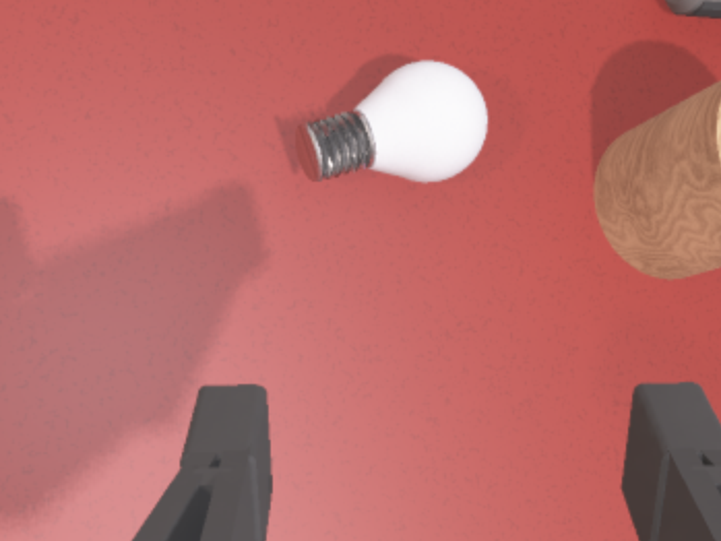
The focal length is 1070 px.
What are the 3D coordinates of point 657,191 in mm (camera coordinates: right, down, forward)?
(85, -23, 304)

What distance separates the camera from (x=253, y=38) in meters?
0.309

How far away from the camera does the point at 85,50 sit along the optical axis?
0.293 metres

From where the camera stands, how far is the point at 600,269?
33.2 cm

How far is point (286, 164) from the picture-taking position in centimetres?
30.5

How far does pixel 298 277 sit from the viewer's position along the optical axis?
11.83 inches

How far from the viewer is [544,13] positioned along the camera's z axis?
34.2 centimetres

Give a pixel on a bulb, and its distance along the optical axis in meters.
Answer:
(401, 129), 0.287 meters

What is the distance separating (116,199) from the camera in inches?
11.35

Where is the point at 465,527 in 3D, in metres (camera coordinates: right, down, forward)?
(0.030, 0.073, 0.303)

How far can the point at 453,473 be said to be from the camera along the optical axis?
0.305 metres
